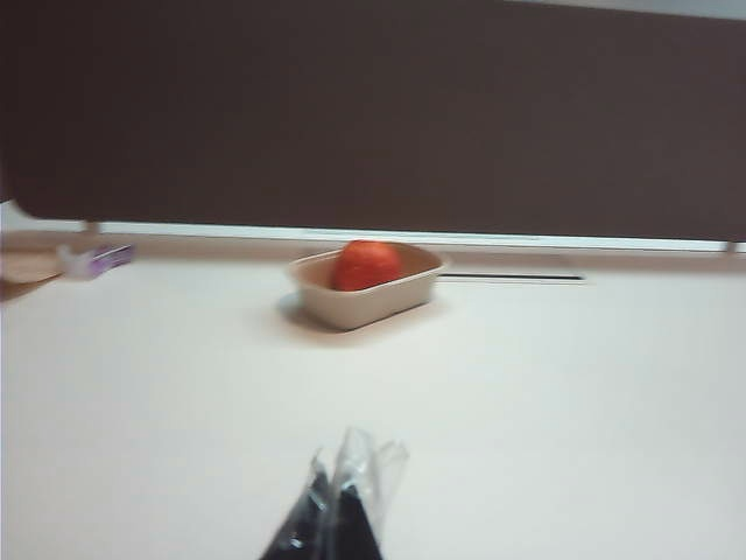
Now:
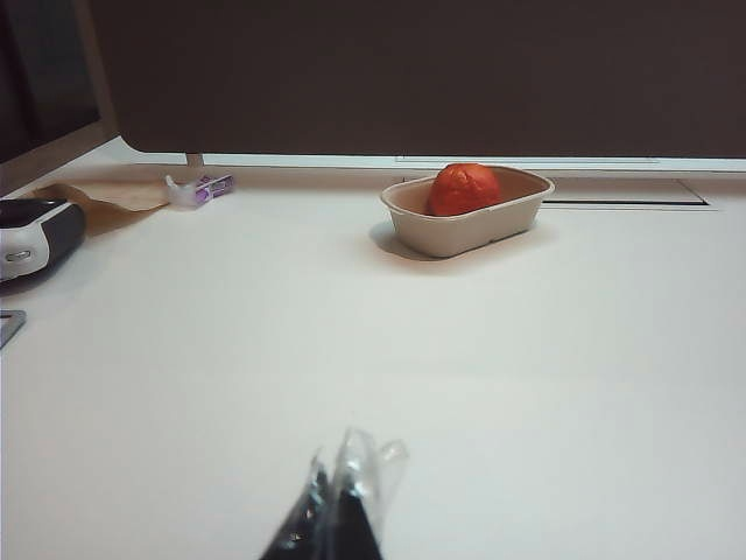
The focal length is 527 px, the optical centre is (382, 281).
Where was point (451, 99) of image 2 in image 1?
[355, 179]
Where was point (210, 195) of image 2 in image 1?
[107, 265]
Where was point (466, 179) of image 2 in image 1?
[369, 255]
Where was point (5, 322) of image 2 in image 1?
out of view
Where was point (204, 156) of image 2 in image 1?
[101, 225]
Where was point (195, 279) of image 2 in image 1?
[88, 357]
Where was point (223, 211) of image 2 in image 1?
[122, 282]
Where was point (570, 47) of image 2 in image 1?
[459, 138]
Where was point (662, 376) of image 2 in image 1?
[543, 440]
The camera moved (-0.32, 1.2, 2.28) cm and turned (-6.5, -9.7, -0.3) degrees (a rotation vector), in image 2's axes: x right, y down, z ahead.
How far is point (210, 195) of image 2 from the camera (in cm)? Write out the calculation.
Match in image 1: (107, 265)
Lens distortion: small
Corrected for the turn = (107, 265) rotated by (6.5, 9.7, 0.3) degrees = (211, 207)
Shift in y = 207 - 195 = 12 px
Pixels from centre = 207 - 281 = -74 px
Depth = (focal length × move down - pixels from centre × move ahead) / shift = (527 × 1.2 - (-74) × 2.28) / 12 = (632.4 - (-168.72)) / 12 = 801.12 / 12 = 66.8 cm
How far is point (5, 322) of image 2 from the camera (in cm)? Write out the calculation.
Match in image 1: out of view, so can't triangulate
Depth ≈ 41.5 cm
